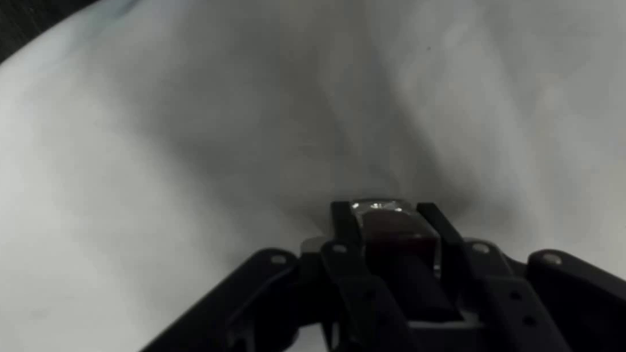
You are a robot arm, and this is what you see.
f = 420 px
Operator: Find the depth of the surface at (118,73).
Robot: 161 mm
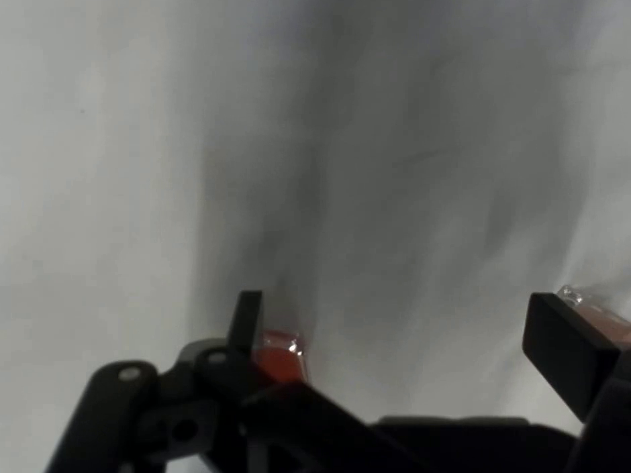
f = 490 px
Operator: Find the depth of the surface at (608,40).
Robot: 197 mm
